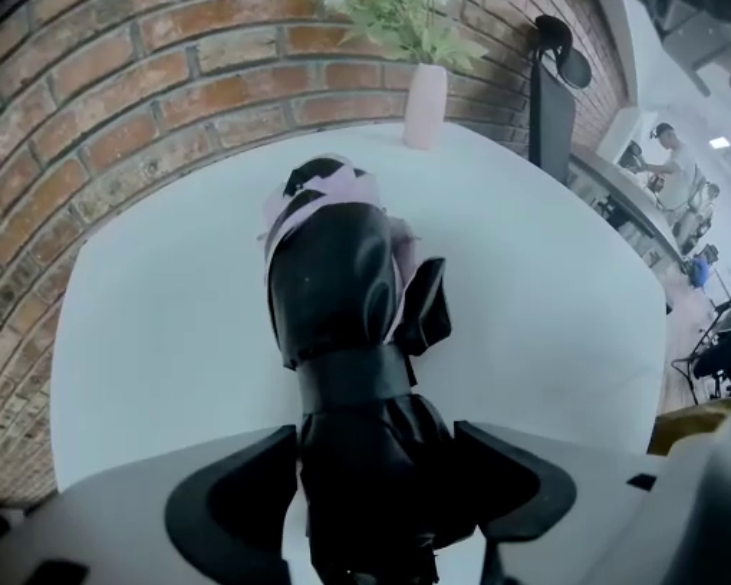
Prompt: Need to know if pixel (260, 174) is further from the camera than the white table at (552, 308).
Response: Yes.

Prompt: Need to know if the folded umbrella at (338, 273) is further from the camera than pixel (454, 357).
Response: No.

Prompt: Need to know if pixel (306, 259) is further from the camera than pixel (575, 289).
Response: No.

